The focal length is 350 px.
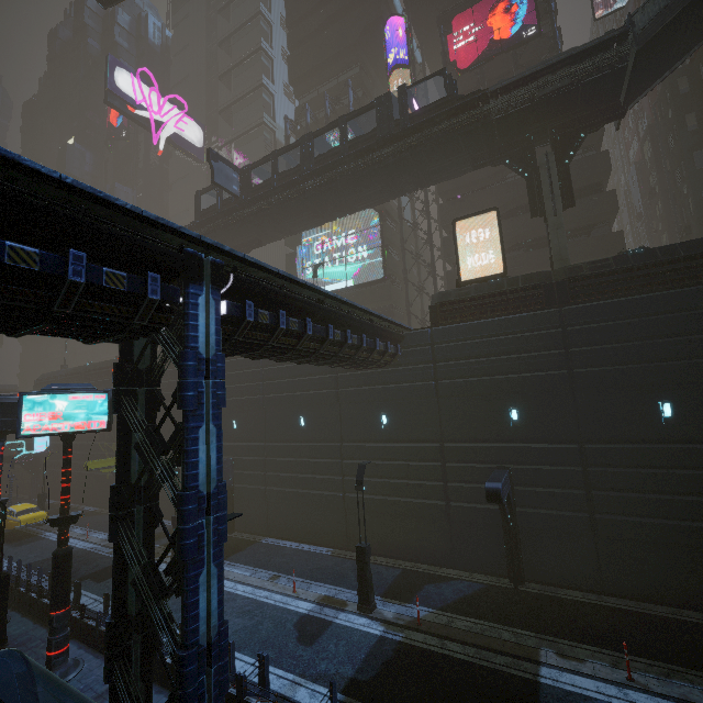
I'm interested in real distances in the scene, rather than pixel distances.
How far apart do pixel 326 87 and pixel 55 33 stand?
83785 millimetres

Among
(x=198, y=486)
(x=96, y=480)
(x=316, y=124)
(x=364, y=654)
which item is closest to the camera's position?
(x=198, y=486)

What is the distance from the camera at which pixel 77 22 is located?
7188 centimetres

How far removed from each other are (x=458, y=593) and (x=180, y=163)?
67433 millimetres

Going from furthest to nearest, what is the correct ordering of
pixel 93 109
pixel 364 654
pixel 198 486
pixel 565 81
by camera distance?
pixel 93 109
pixel 565 81
pixel 364 654
pixel 198 486

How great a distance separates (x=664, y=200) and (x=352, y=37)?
33.9m

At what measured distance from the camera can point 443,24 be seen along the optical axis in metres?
31.4

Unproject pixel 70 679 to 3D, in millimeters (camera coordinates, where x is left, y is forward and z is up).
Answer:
(9107, 11406, -10640)

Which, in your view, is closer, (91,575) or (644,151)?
(91,575)

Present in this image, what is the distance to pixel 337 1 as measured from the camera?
3803 cm

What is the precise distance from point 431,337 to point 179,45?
247 feet

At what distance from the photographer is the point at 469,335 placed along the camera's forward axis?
1759 centimetres

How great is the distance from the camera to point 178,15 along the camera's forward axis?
203 feet

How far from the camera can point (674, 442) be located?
45.3ft

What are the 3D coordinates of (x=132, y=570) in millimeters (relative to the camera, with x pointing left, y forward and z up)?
(4963, 7961, -4963)

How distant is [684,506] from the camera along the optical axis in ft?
43.2

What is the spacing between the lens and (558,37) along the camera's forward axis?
25.5 metres

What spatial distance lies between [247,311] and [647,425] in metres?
15.9

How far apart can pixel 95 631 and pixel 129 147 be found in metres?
76.9

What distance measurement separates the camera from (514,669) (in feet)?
35.1

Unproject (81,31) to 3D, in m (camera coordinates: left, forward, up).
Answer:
(55.57, 72.44, 65.99)

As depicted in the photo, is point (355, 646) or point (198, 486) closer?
point (198, 486)

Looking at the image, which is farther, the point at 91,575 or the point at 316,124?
the point at 316,124
